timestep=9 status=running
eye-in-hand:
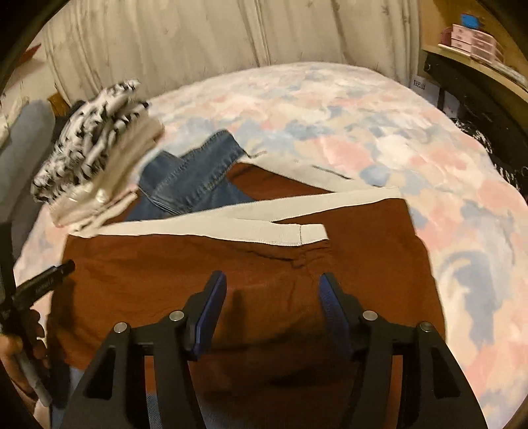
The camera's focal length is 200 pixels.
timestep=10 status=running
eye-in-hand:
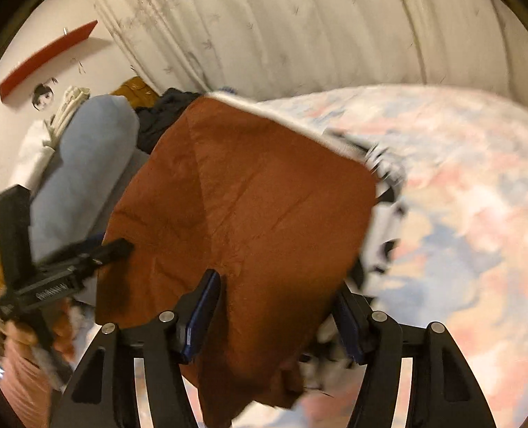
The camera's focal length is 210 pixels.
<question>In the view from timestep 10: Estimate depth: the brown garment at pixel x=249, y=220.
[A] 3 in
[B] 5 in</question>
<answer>B</answer>
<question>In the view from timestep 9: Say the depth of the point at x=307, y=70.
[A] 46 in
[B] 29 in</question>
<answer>B</answer>
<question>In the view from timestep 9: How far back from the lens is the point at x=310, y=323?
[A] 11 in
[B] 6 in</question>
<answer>B</answer>
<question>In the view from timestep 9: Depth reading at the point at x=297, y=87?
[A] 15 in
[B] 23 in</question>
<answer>B</answer>
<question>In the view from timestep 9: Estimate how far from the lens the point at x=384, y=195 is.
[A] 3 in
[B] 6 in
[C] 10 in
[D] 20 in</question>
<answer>C</answer>
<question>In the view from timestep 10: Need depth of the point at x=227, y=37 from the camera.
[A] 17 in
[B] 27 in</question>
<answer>B</answer>
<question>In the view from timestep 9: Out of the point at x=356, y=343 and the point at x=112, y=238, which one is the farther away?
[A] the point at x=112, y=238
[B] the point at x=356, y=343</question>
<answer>A</answer>
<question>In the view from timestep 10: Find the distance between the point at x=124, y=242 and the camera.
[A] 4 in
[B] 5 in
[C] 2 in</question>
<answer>B</answer>
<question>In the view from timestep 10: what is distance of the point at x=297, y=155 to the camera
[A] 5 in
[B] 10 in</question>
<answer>A</answer>
